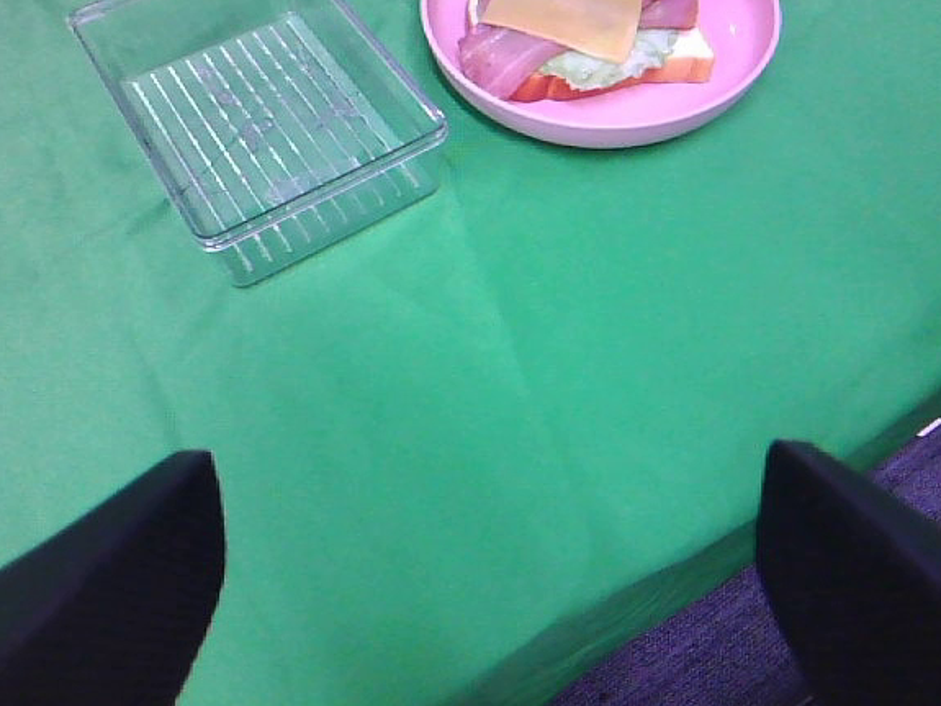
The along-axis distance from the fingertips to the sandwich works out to 0.385 m.
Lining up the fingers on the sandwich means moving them 0.060 m right and 0.055 m up.
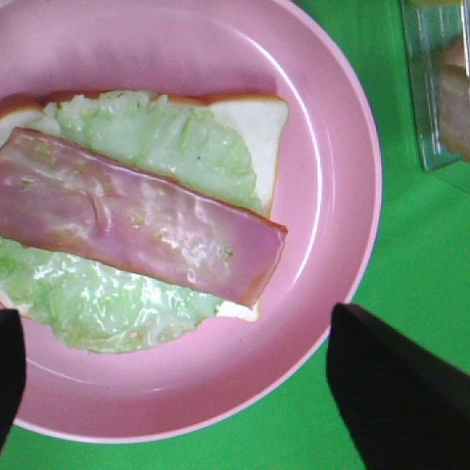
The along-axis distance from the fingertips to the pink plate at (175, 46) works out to 0.112 m.
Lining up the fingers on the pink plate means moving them 0.002 m right and 0.066 m up.
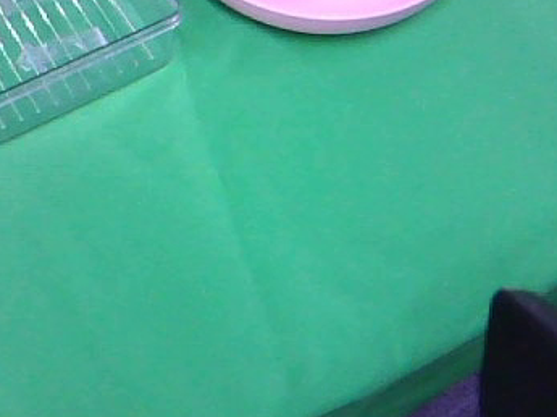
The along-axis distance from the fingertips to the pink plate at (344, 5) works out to 0.409 m.
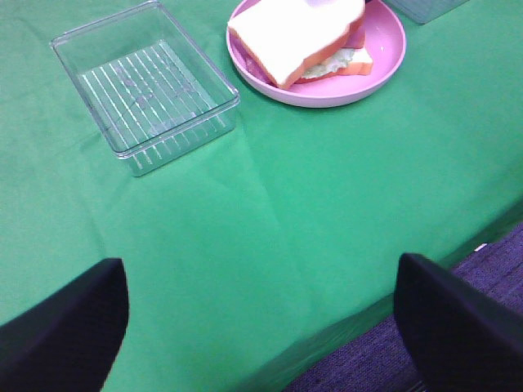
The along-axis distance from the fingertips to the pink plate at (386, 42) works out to 0.417 m.
